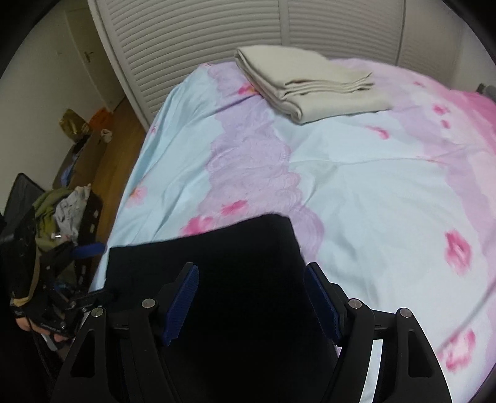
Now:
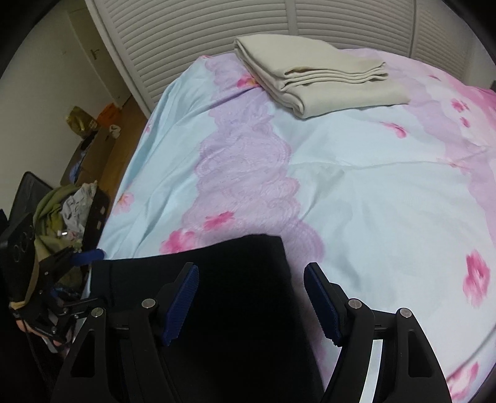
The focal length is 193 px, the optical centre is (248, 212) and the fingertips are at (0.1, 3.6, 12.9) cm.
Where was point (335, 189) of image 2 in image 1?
[330, 180]
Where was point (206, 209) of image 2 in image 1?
[220, 199]
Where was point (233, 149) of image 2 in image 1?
[241, 149]
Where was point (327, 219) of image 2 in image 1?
[325, 204]
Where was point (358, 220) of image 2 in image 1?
[350, 205]
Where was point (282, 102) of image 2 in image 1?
[281, 109]
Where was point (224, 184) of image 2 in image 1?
[235, 178]
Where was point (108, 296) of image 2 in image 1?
[125, 282]
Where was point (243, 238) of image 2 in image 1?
[257, 220]
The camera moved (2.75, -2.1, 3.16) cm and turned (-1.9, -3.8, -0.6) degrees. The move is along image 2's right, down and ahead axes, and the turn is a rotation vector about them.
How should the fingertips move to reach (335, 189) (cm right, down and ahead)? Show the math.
In image 1: (330, 180)
Lens distortion: too large to triangulate
Estimated depth ~ 17.6 cm
Right of the camera ~ 8.7 cm
Down from the camera ~ -2.3 cm
From the fingertips = (right, down, depth) - fingertips = (8.7, -2.3, 17.6) - (0.1, 3.6, 12.9) = (8.6, -5.9, 4.7) cm
Would the fingertips close on that exact spot? no
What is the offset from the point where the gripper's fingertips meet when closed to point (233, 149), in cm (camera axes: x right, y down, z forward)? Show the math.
In image 1: (241, 149)
Lens distortion: small
With the camera's turn undone = (241, 149) rotated by (1.9, 3.8, 0.6) degrees = (255, 142)
Shift in x = 255 - 233 = 22 px
Pixels from centre = 255 - 248 = 7 px
Depth = (focal length * move right - pixels from centre * move ahead) / shift = (193 * 2.75 - 7 * 3.16) / 22 = (530.75 - 22.12) / 22 = 508.63 / 22 = 23.1 cm
Right of the camera ~ -1.8 cm
Down from the camera ~ -7.9 cm
From the fingertips = (right, down, depth) - fingertips = (-1.8, -7.9, 23.1) - (0.1, 3.6, 12.9) = (-1.9, -11.5, 10.2) cm
Would the fingertips close on that exact spot? no
